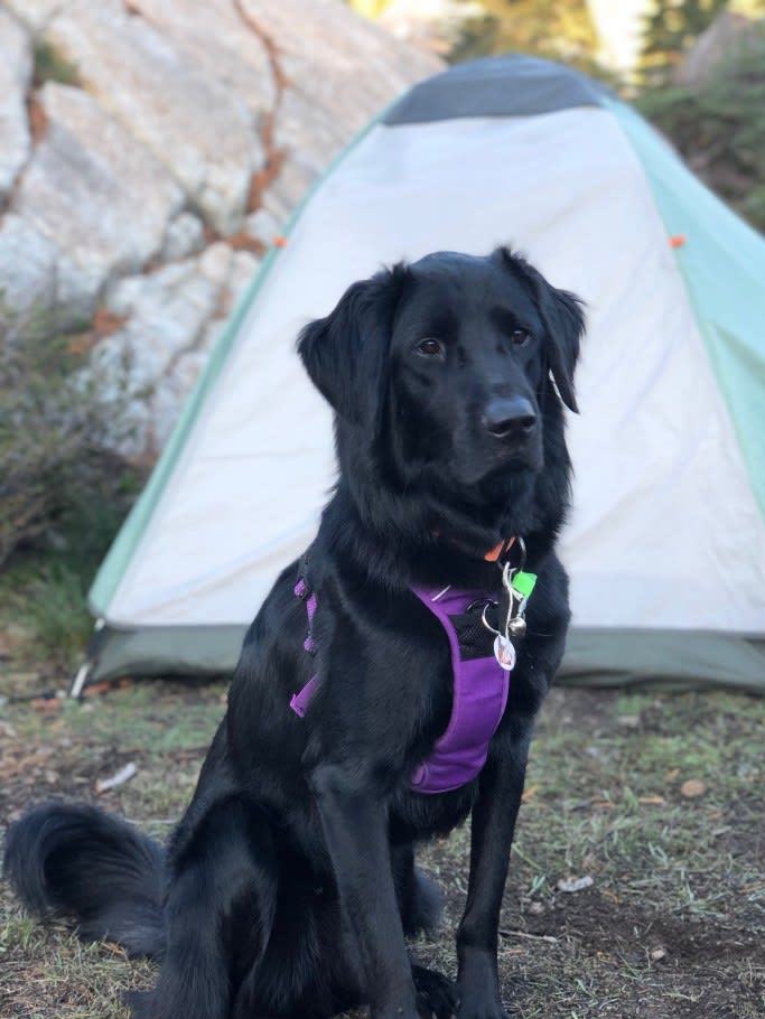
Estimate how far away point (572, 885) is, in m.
3.133
